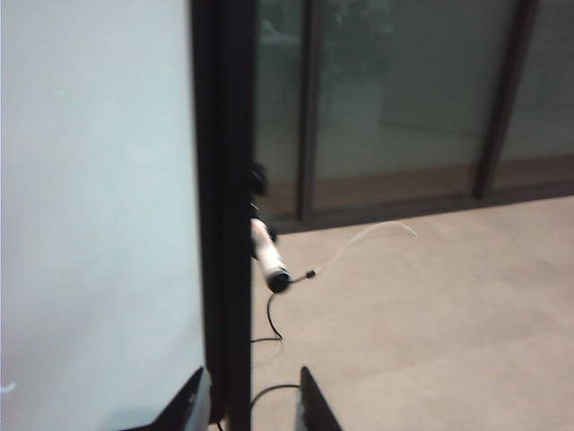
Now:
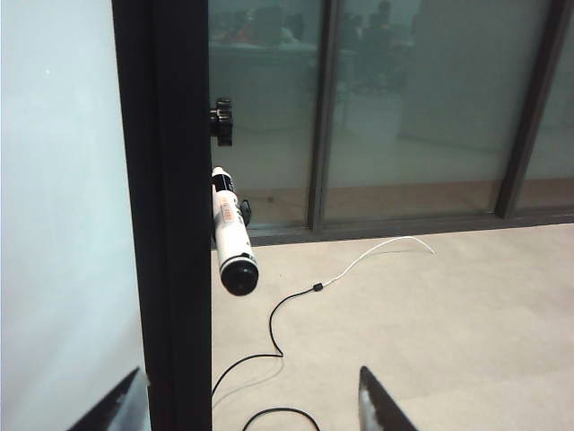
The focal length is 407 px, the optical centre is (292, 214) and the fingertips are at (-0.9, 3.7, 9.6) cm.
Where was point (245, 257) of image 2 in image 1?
[280, 269]
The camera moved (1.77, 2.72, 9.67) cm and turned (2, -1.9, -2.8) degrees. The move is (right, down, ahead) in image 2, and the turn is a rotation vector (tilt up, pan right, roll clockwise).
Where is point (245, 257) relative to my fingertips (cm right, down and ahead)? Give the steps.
In image 1: (280, 269)
Lens distortion: small
Corrected for the turn = (280, 269) rotated by (-2, 1.9, 2.8) degrees = (290, 283)
Shift in x = 290 − 245 = 45 px
Pixels from centre = 290 − 292 = -2 px
Depth = (focal length × move right − pixels from centre × move ahead) / shift = (407 × 1.77 − (-2) × 9.67) / 45 = (720.39 − (-19.34)) / 45 = 739.73 / 45 = 16.4 cm
Right of the camera = (x − centre x) × depth / focal length = (245 − 292) × 16.4 / 407 = -1.9 cm
Down from the camera = (y − centre y) × depth / focal length = (257 − 214) × 16.4 / 407 = 1.7 cm
Offset = (right, down, depth) − fingertips = (-1.9, 1.7, 16.4) − (-0.9, 3.7, 9.6) = (-1.0, -2.0, 6.8) cm
Between the fingers? no
